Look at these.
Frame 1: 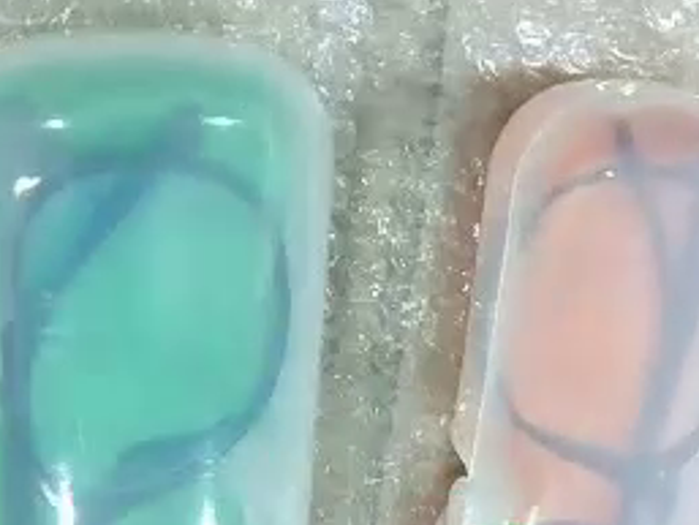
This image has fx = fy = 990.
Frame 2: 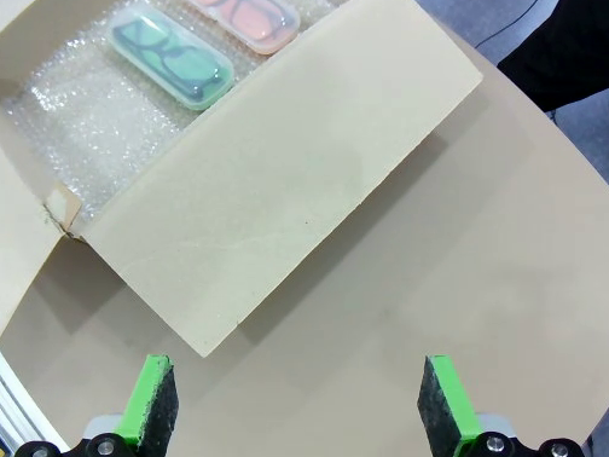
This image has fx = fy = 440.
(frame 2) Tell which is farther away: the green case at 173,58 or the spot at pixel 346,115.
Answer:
the green case at 173,58
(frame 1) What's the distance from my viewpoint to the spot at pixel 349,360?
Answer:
~7.4 in
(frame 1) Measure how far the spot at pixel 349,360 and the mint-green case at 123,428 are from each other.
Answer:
~1.9 in
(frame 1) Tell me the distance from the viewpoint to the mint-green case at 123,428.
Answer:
~6.2 in
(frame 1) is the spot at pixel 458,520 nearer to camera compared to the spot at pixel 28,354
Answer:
no
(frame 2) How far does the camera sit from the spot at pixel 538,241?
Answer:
~15.5 in
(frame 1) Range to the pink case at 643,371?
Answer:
~7.1 in
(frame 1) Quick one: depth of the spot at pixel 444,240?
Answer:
~7.3 in
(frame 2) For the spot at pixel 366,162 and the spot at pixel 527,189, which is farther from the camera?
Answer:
the spot at pixel 527,189
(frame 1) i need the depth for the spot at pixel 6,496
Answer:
~6.3 in
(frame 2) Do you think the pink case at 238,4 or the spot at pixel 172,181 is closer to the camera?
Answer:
the spot at pixel 172,181
